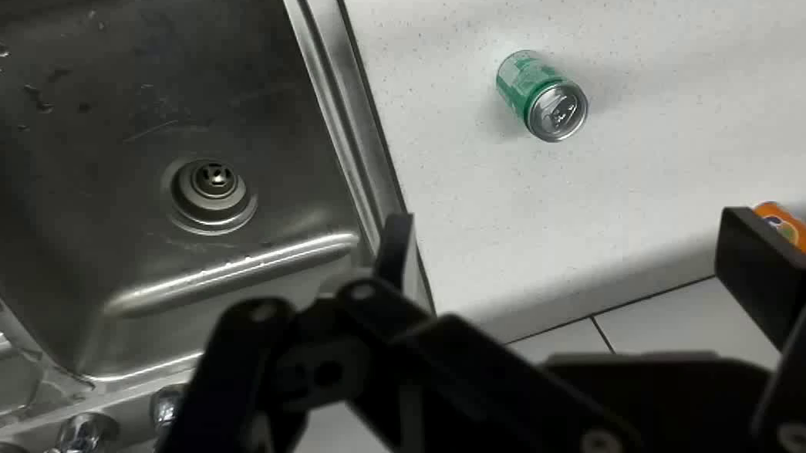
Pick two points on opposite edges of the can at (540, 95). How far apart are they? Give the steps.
Physical size ≈ 5.2 cm
Edges: (518, 117), (562, 74)
Apparent size = sqrt((562 - 518)^2 + (117 - 74)^2) = 62 px
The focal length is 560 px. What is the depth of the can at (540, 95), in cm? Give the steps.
Distance = focal length * physical size / apparent size = 560 * 5.2 / 62 = 47.0 cm
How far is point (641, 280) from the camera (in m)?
0.739
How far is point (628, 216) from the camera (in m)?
0.684
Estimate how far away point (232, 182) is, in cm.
71.5
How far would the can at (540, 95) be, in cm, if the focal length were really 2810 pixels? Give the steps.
Distance = focal length * physical size / apparent size = 2810 * 5.2 / 62 = 235.7 cm
